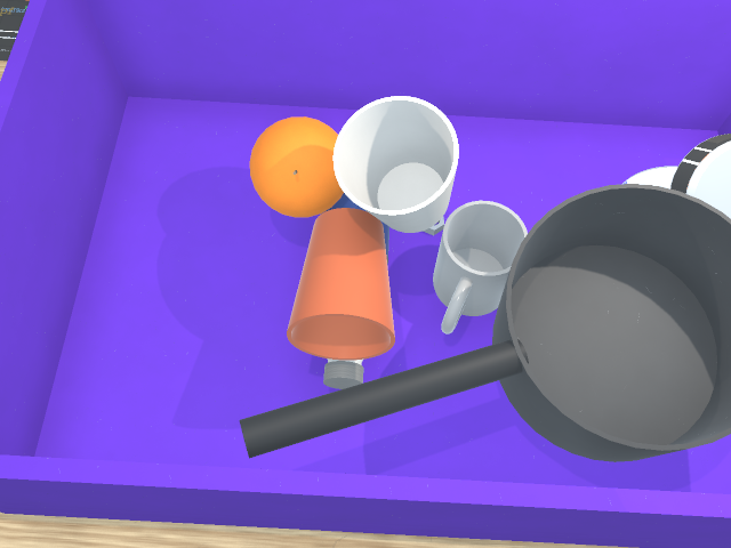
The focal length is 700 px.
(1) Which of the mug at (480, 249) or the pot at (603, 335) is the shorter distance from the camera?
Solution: pot
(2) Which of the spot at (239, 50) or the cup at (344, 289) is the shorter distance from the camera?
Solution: cup at (344, 289)
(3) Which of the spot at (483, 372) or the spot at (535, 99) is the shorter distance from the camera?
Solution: spot at (483, 372)
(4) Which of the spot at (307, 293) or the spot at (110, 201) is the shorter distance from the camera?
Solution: spot at (307, 293)
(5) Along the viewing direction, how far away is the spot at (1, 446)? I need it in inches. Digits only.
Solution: 19.3
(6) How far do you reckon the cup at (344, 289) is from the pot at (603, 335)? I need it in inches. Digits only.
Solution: 7.8
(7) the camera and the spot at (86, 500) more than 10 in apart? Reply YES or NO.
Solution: YES.
